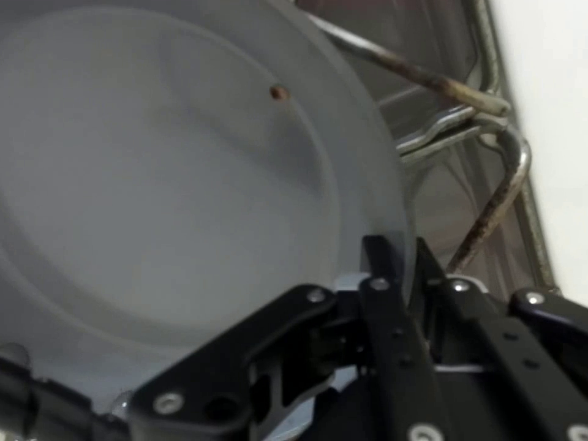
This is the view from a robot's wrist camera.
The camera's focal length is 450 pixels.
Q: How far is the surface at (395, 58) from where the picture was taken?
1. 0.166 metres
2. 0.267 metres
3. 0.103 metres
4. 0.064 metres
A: 1
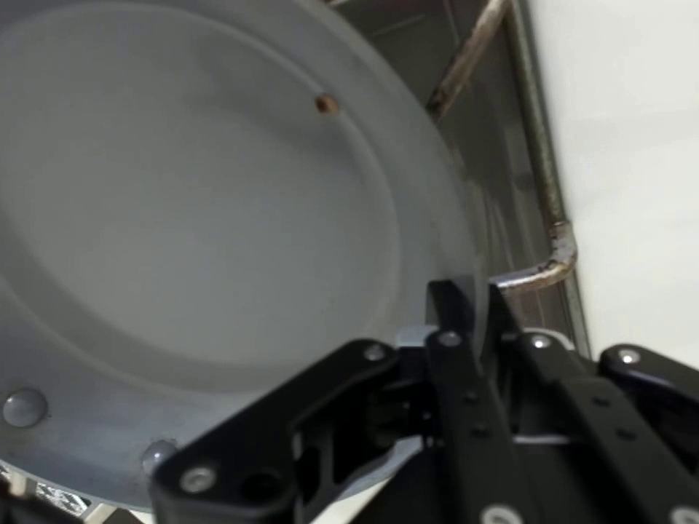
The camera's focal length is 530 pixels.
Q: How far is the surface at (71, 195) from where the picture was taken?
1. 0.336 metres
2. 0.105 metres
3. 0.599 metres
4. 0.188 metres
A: 4
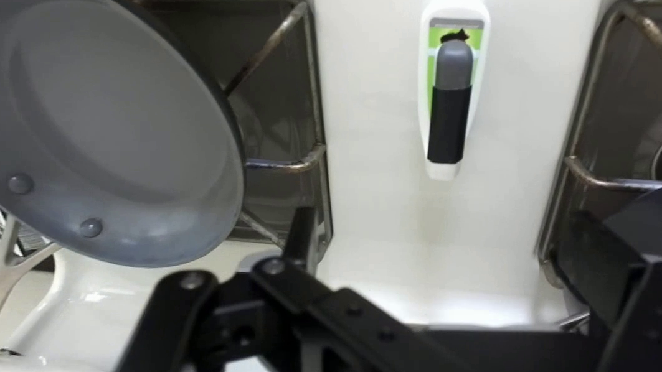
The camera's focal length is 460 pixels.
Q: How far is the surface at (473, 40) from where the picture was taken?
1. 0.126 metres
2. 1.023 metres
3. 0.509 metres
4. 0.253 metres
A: 4
